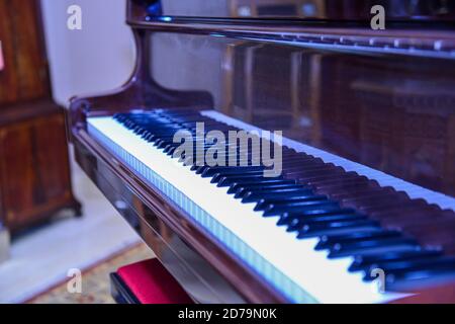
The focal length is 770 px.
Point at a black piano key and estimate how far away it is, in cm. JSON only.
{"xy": [391, 257], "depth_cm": 67.0}
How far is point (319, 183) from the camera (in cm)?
81.3
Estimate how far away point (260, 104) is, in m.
0.950
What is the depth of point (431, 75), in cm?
70.9
